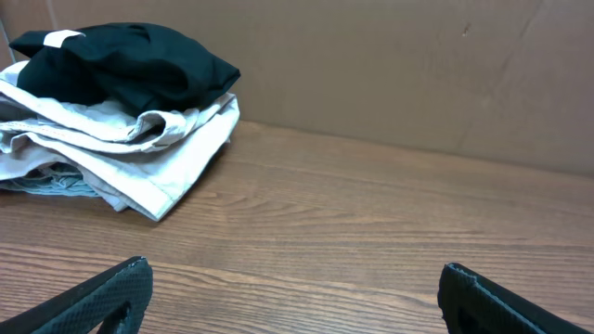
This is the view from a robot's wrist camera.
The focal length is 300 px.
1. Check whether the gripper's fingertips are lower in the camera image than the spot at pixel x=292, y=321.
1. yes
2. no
2
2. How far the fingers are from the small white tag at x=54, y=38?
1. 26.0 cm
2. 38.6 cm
2
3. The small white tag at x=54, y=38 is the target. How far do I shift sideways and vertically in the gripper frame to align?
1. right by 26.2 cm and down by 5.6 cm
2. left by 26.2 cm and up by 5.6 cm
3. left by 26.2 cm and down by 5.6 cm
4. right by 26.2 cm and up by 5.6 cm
2
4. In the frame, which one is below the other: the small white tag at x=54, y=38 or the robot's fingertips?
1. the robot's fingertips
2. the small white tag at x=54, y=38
1
